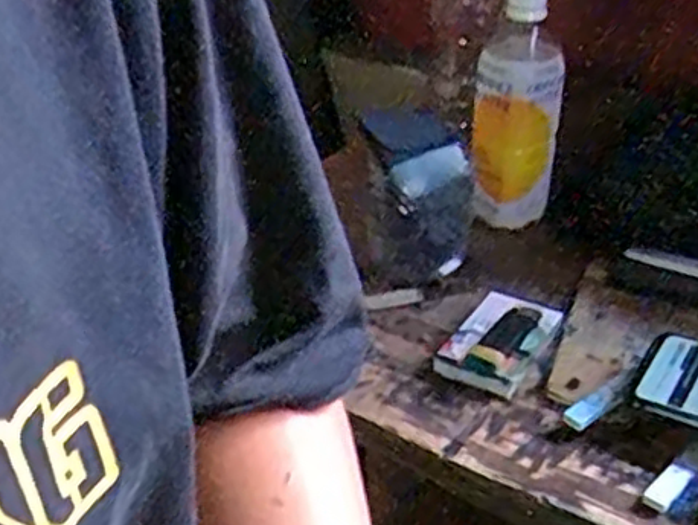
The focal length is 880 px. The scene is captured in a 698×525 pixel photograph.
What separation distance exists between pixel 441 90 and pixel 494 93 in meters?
0.088

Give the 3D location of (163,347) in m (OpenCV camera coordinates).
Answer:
(-0.049, 0.023, 0.232)

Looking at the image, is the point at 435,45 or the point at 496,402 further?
the point at 435,45

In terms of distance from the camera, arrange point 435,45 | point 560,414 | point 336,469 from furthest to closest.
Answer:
point 435,45 > point 560,414 > point 336,469

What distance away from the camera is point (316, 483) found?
0.306m

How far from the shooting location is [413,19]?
0.829 m

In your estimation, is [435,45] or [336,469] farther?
[435,45]

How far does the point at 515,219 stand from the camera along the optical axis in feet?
2.613

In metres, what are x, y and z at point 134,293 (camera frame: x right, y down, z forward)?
(-0.053, 0.008, 0.219)

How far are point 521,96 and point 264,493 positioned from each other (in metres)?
0.505

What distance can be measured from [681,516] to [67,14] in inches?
17.46

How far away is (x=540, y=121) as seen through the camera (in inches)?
28.68

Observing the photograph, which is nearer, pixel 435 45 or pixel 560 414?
pixel 560 414

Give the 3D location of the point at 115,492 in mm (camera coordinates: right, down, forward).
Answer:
(-60, 59, 224)

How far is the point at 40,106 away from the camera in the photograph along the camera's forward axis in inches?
7.38

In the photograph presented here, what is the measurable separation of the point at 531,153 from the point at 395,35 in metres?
0.194

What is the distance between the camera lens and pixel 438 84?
823 mm

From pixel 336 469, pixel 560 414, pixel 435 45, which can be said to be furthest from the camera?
pixel 435 45

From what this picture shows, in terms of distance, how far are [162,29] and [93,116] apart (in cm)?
3.5

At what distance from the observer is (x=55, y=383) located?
19.8cm

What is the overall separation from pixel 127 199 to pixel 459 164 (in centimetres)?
50.5

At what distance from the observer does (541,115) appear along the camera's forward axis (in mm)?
722

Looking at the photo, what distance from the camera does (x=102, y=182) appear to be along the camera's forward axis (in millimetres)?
205
